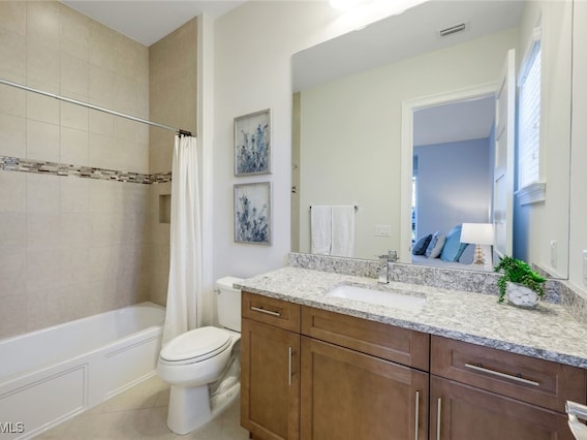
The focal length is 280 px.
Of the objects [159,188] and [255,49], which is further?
[159,188]

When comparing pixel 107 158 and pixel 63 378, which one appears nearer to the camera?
pixel 63 378

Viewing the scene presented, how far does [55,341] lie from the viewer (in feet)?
7.05

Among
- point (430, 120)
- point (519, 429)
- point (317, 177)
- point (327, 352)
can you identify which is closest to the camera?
point (519, 429)

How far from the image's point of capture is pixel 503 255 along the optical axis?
4.45 feet

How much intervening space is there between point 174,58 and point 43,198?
164 cm

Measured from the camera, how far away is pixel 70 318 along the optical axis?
2.27 meters

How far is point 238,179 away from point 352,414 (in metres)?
1.68

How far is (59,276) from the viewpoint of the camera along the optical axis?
222 centimetres

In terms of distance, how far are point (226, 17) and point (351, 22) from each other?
1150 millimetres

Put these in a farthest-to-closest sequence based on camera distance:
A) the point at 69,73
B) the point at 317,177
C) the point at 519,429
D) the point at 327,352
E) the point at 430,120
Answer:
the point at 69,73 → the point at 317,177 → the point at 430,120 → the point at 327,352 → the point at 519,429

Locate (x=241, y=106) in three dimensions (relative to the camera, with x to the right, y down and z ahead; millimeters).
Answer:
(-409, -877, 2170)

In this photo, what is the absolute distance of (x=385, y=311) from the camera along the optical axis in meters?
1.12

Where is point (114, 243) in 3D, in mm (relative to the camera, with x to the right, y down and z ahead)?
(-1677, 217, 2566)

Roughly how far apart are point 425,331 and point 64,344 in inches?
105

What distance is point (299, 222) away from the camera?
6.40 ft

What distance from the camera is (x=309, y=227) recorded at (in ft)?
6.28

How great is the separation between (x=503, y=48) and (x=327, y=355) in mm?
1621

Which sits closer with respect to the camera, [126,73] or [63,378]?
[63,378]

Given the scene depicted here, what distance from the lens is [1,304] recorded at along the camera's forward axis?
1920 millimetres

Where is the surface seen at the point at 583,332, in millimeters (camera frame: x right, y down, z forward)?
(926, 359, 939)

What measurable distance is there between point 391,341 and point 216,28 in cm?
262

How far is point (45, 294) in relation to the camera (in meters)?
2.14
